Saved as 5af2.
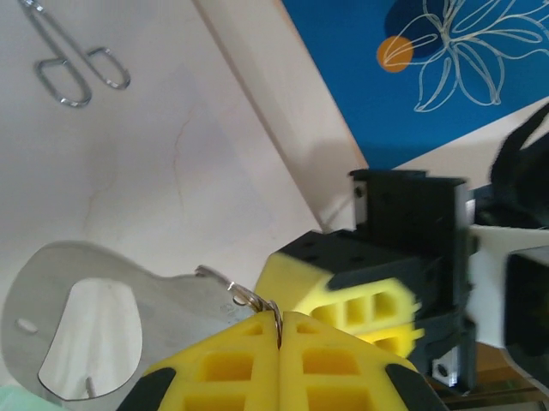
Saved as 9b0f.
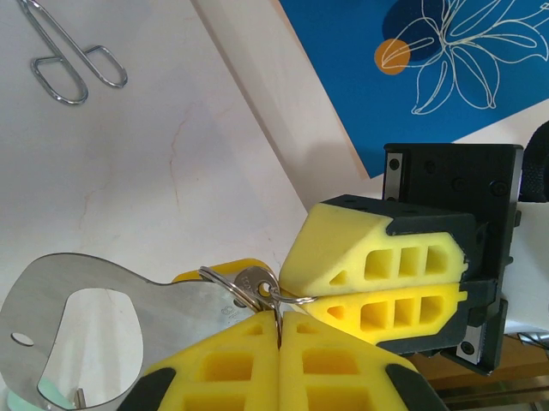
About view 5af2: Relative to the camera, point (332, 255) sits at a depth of 131 millimetres.
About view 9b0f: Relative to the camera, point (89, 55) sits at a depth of 344 millimetres.
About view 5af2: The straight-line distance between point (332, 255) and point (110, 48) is 376 millimetres.
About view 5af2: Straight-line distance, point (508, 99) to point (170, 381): 694 millimetres.
